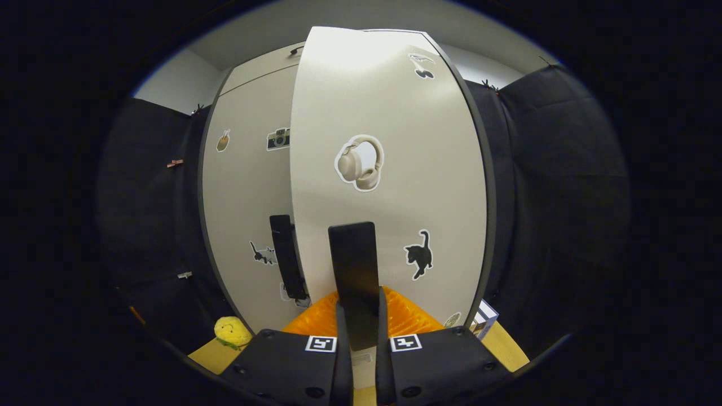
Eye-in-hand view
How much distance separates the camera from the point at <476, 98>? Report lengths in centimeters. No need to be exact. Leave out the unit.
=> 71
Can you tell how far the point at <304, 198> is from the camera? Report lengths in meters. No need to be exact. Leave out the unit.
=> 0.12
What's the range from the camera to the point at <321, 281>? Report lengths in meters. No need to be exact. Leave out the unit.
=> 0.12
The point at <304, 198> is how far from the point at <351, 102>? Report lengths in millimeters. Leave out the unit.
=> 96
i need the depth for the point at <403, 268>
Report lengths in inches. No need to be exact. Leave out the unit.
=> 6
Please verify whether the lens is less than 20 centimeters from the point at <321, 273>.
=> Yes
